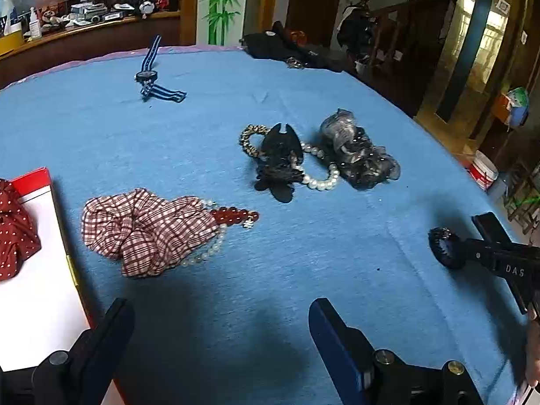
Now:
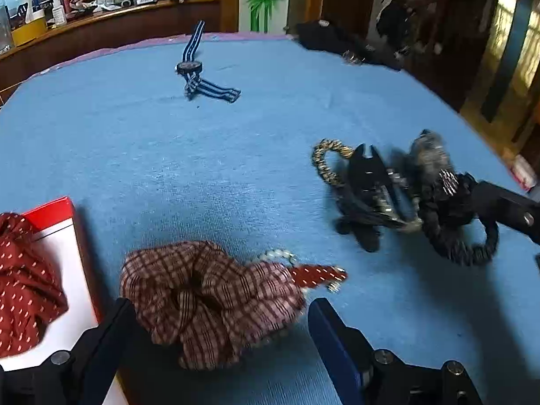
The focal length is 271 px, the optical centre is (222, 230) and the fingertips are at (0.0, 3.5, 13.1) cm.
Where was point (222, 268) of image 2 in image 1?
[155, 204]
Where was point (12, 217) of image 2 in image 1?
[2, 181]
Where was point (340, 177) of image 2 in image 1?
[259, 150]
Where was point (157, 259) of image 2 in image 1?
[109, 198]
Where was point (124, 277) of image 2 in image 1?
[85, 213]
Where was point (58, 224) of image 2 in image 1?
[38, 191]
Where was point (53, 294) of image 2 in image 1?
[31, 234]
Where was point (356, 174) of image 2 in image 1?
[270, 145]
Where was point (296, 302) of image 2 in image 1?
[210, 224]
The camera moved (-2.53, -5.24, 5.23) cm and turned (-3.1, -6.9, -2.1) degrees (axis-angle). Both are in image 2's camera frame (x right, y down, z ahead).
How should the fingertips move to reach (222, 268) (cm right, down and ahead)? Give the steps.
Match in image 1: (155, 204)
Lens distortion: small
Corrected for the turn = (155, 204) rotated by (3.1, 6.9, 2.1) degrees = (190, 188)
Shift in y = 188 - 268 = -80 px
Pixels from centre = 188 - 230 = -42 px
Depth = (focal length · move down - pixels from centre · move ahead) / shift = (271 · (-5.24) - (-42) · 5.23) / (-80) = (-1420.04 - (-219.66)) / (-80) = -1200.38 / (-80) = 15.0 cm
Right of the camera = (x - centre x) · depth / focal length = (222 - 222) · 15.0 / 271 = 0.0 cm
Down from the camera = (y - centre y) · depth / focal length = (268 - 230) · 15.0 / 271 = 2.1 cm
Offset = (right, down, depth) - fingertips = (0.0, 2.1, 15.0) - (0.0, 3.5, 13.1) = (0.0, -1.4, 1.9) cm
Is that point where the fingertips would close? no
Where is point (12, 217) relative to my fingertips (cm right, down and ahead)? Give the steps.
Match in image 1: (2, 181)
Lens distortion: too large to triangulate
Estimated depth ≈ 14.9 cm
Right of the camera ≈ -14.9 cm
Down from the camera ≈ -0.9 cm
Offset = (right, down, depth) - fingertips = (-14.9, -0.9, 14.9) - (0.0, 3.5, 13.1) = (-14.9, -4.4, 1.8) cm
Is that point where the fingertips would close? no
